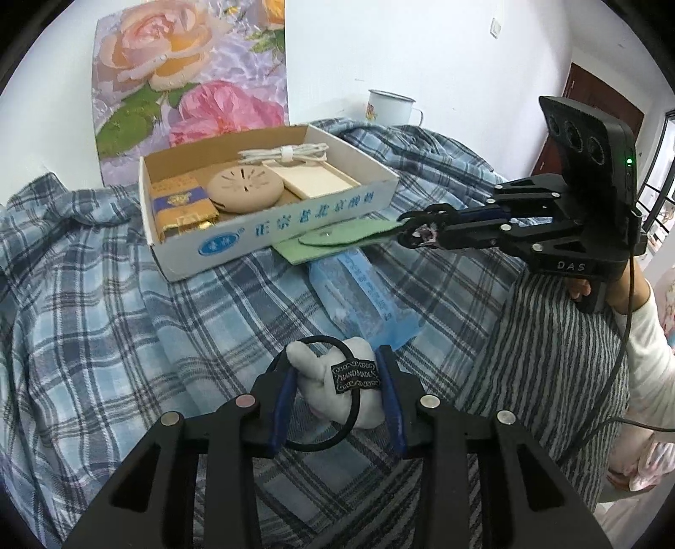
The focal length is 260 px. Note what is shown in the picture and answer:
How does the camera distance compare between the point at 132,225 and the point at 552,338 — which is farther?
the point at 132,225

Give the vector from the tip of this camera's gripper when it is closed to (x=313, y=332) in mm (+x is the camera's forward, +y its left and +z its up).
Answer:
(35, 15, 4)

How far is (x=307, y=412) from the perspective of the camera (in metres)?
0.13

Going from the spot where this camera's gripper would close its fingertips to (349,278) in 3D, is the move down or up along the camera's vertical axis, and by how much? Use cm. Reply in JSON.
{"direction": "up", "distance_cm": 3.9}

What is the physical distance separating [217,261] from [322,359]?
0.12 meters

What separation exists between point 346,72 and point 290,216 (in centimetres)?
49.5

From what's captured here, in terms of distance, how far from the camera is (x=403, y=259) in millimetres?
225

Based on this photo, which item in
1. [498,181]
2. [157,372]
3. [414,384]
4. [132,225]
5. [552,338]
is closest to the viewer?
[414,384]

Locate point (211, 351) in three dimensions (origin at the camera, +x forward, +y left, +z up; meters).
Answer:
(0.145, 0.079, -0.042)

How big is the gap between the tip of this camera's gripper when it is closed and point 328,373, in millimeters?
25

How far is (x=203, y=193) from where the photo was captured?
0.700ft

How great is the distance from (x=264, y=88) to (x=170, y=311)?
345 millimetres

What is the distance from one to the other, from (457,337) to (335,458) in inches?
4.78

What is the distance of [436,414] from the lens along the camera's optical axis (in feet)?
0.23

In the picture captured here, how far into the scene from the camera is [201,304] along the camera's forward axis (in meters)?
0.17

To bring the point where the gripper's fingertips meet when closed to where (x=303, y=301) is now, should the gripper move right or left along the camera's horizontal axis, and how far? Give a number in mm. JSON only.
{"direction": "left", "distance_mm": 23}

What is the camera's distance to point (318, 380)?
0.349 ft

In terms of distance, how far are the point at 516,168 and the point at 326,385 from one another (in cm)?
244.4

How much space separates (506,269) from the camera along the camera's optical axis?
0.756 ft

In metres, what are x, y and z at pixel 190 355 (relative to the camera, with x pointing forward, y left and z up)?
(0.129, 0.085, -0.041)

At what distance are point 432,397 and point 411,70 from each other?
0.80 meters

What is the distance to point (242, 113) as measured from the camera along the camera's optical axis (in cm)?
30.0

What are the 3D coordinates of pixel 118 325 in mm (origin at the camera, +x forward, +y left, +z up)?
(138, 160, -30)

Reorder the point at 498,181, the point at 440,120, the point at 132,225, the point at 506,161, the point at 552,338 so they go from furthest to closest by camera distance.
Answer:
the point at 506,161
the point at 440,120
the point at 498,181
the point at 132,225
the point at 552,338

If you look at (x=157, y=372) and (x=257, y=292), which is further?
(x=257, y=292)

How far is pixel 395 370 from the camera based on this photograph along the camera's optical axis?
98 mm

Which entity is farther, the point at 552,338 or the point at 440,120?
the point at 440,120
